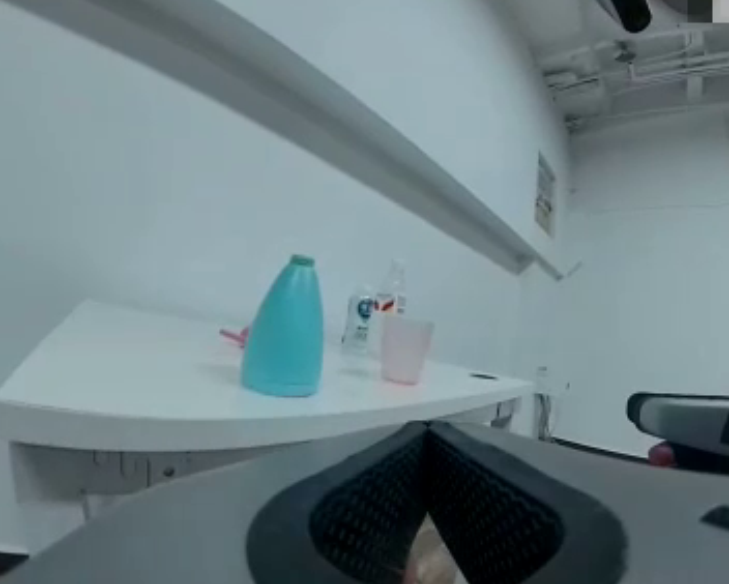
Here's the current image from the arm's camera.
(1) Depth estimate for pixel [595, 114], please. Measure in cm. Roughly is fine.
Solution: 234 centimeters
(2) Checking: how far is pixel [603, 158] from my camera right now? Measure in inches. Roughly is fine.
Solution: 93 inches
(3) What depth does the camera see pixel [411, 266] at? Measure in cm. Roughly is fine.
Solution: 130 centimeters
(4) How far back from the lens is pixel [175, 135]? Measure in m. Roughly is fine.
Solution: 0.70 meters
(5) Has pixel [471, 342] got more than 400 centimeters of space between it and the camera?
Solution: no
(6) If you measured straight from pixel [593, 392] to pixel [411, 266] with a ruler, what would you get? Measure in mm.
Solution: 2085 millimeters
